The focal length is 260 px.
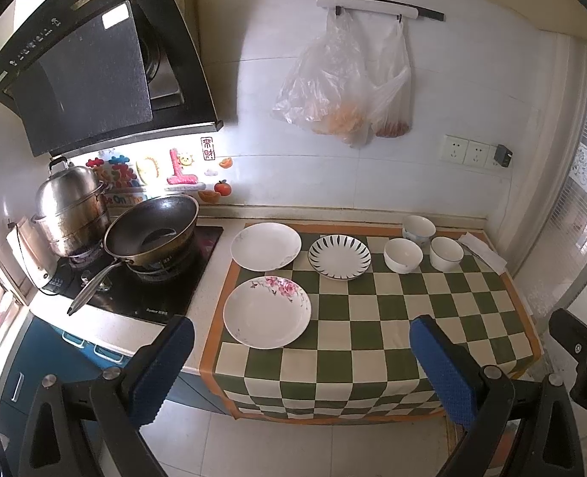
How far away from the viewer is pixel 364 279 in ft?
2.274

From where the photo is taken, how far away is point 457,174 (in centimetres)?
72.9

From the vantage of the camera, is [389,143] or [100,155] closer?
[389,143]

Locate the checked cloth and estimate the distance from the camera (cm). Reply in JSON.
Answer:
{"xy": [384, 312], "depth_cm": 60.6}

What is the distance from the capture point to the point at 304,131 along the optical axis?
2.339 feet

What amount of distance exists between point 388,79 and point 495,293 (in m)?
0.678

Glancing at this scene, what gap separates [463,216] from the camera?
0.832m

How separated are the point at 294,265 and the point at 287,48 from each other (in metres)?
0.605

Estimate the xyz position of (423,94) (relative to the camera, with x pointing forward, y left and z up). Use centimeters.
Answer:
(58.6, -36.4, 40.7)

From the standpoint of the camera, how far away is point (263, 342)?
556 millimetres

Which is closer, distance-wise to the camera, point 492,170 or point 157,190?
point 492,170

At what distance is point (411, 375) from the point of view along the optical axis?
0.468 metres

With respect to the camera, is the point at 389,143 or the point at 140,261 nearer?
the point at 140,261

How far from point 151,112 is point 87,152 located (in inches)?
18.03

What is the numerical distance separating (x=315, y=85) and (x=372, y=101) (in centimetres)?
14.2

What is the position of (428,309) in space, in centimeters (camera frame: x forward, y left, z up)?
(59.9, -35.2, -18.5)

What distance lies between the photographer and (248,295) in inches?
25.56

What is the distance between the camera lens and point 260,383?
48.7 centimetres
